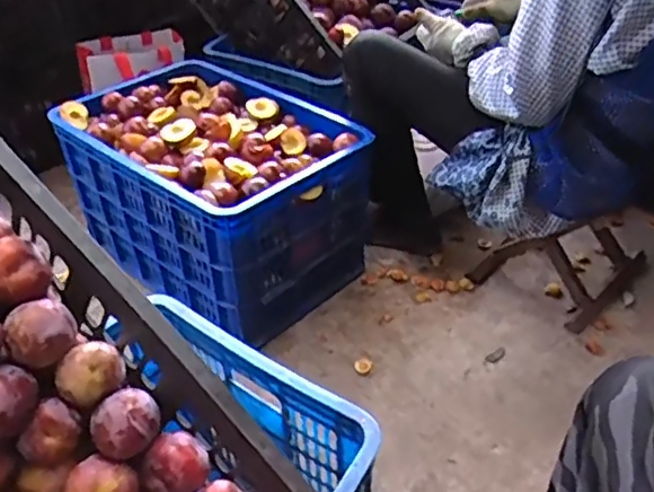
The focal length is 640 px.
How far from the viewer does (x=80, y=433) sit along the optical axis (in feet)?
1.81

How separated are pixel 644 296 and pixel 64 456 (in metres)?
1.17

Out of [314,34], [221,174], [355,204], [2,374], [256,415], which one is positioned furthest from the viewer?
[314,34]

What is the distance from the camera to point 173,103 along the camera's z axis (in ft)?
4.41

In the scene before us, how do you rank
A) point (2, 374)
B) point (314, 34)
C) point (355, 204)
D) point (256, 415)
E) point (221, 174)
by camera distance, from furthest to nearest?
point (314, 34) → point (355, 204) → point (221, 174) → point (256, 415) → point (2, 374)

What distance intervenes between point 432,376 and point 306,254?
31.1 centimetres

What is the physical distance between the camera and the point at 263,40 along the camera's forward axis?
1.50 metres

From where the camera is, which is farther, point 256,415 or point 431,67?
point 431,67

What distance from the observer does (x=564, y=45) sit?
2.925 ft

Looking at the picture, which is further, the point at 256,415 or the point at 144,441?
the point at 256,415

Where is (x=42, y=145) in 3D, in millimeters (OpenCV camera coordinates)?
(-708, -251, 1598)

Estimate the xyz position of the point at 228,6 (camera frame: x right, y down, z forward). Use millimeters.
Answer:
(-234, -567, 1522)

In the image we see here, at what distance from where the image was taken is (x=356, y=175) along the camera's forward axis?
1.20m

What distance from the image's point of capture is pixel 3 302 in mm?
545

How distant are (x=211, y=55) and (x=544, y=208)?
852mm

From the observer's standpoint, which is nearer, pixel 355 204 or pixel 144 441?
pixel 144 441

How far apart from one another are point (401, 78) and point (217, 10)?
0.64 metres

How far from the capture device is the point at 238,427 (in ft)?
1.67

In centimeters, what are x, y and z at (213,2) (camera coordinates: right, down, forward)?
(-27.3, -58.6, 155.0)

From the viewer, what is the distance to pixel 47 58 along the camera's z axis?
1.55m

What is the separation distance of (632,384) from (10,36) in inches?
59.69

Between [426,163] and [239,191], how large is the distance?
0.45 m

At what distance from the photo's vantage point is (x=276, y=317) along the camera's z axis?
3.754 ft
